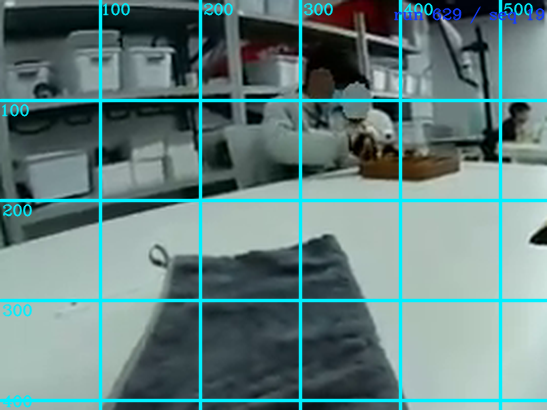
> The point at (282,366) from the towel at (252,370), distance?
2 cm
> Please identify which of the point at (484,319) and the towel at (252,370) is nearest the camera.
the towel at (252,370)
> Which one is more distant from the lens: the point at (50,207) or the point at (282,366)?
the point at (50,207)
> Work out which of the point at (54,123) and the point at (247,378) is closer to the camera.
the point at (247,378)
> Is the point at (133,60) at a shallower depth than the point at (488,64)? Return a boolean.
true
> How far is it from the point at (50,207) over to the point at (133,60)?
92 cm
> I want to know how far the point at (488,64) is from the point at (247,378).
669 cm
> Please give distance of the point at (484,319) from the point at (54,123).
276 cm
